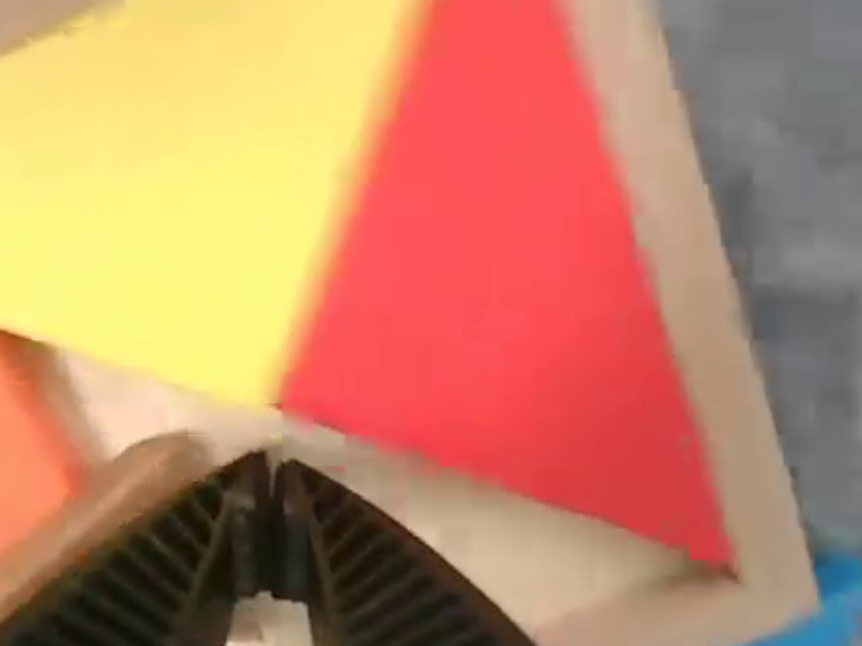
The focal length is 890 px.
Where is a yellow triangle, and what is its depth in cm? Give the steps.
Pixel: (124, 192)
Edges: (68, 24), (256, 401)
Span in pixels = sqrt((256 - 68)**2 + (401 - 24)**2) = 421 px
True span ~ 4.8 cm
Depth = focal length * true span / span in pixels = 890 * 4.8 / 421 = 10.1 cm
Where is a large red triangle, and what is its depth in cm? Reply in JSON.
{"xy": [484, 335], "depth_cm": 11.0}
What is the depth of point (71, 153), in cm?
10.0
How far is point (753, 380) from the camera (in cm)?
11.5
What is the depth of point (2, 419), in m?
0.11
